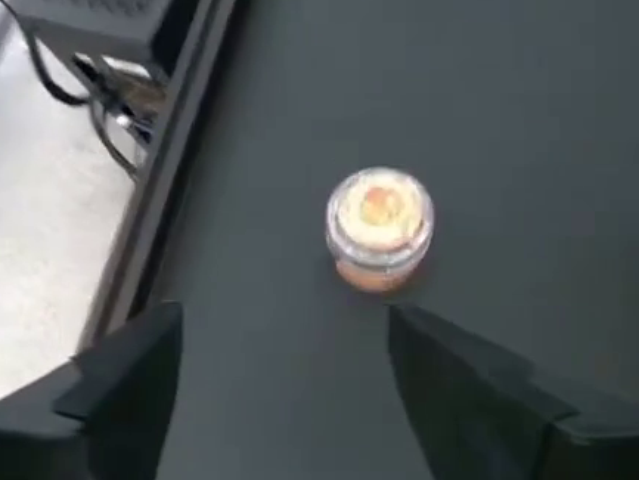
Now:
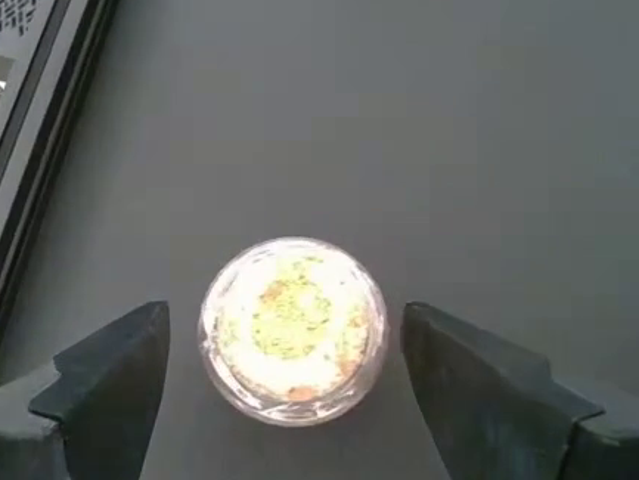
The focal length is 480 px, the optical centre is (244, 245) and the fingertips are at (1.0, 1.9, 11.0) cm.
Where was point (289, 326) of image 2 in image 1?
[378, 211]
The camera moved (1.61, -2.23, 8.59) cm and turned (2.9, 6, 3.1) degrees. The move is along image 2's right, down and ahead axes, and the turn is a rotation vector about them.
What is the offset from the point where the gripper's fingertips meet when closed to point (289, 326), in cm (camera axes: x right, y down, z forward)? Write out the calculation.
In image 1: (378, 211)
Lens distortion: small
Corrected for the turn = (378, 211) rotated by (-2.9, -6, -3.1) degrees = (324, 230)
Disparity in y = 230 - 326 = -96 px
Pixels from centre = 230 - 245 = -15 px
Depth = (focal length × move down - pixels from centre × move ahead) / disparity = (480 × (-2.23) - (-15) × 8.59) / (-96) = (-1070.4 - (-128.85)) / (-96) = -941.55 / (-96) = 9.8 cm
Right of the camera = (x - centre x) × depth / focal length = (289 - 244) × 9.8 / 480 = 0.9 cm
Down from the camera = (y - centre y) × depth / focal length = (326 - 245) × 9.8 / 480 = 1.7 cm
From the fingertips = (right, down, depth) - fingertips = (0.9, 1.7, 9.8) - (1.0, 1.9, 11.0) = (-0.1, -0.2, -1.2) cm
Is that point where the fingertips would close? yes
